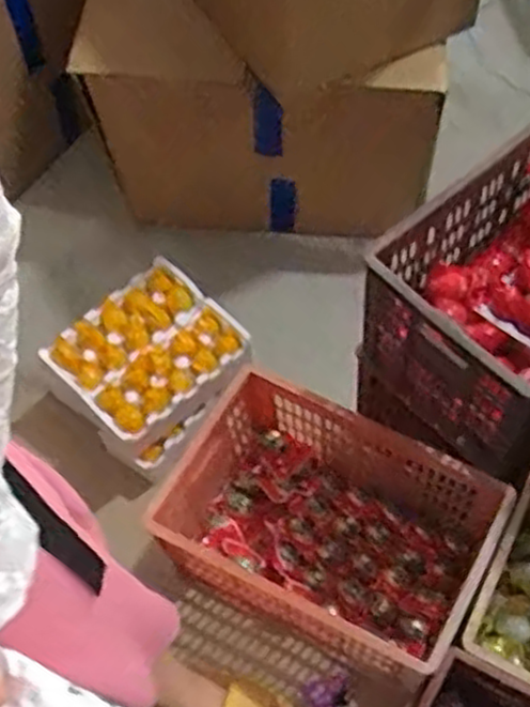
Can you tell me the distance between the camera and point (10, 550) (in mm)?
489

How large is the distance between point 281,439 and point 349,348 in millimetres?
341

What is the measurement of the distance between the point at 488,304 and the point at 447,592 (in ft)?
1.544

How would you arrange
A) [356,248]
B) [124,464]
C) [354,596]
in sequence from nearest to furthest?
[354,596]
[124,464]
[356,248]

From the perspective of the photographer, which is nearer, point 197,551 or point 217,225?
point 197,551

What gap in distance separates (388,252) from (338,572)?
53.0 cm

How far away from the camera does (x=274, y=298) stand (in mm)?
1707

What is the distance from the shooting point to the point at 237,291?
1.742 metres

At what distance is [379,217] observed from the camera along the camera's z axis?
1584 mm

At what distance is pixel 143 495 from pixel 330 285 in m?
0.571

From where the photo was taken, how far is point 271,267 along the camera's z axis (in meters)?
1.715

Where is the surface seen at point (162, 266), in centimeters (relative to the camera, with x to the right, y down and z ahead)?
(-18.2, -15.2, 151.8)

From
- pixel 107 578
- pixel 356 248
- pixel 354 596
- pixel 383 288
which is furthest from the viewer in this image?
pixel 356 248

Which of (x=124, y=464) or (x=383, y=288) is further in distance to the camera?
(x=124, y=464)

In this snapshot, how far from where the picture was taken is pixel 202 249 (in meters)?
1.767

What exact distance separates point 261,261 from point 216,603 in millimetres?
742

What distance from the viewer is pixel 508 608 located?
1.115 meters

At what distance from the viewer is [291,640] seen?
1.268 meters

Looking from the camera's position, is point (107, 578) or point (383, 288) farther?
point (383, 288)

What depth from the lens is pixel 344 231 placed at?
1630mm

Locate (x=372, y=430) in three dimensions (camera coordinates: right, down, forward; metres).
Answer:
(0.168, 0.121, 1.214)

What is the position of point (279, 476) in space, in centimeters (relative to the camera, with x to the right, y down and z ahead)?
(2.6, 21.5, 136.2)

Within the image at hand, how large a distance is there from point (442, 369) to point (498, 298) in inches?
6.15
